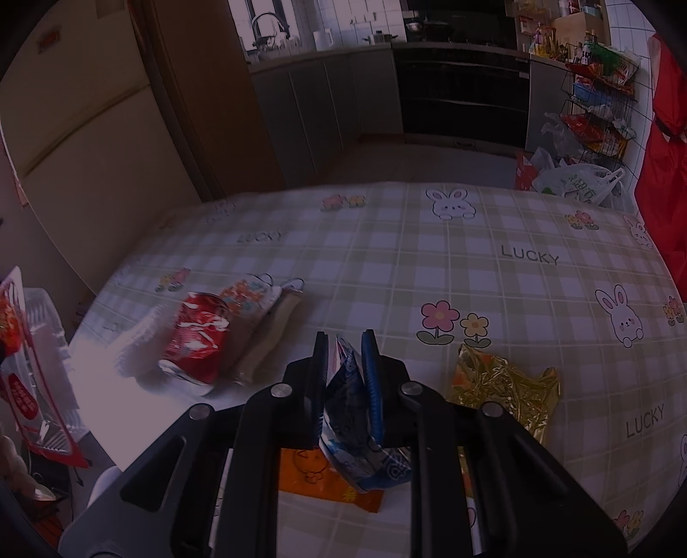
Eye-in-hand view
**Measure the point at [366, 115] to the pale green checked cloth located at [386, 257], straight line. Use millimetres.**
About 1834 mm.

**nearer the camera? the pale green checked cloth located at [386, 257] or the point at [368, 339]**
The point at [368, 339].

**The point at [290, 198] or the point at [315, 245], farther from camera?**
The point at [290, 198].

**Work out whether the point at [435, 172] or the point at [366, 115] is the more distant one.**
The point at [366, 115].

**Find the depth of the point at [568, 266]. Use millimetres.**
About 264 mm.

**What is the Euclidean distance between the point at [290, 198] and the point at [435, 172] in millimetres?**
About 1201 mm.

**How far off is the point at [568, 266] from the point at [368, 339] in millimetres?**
About 334 mm.

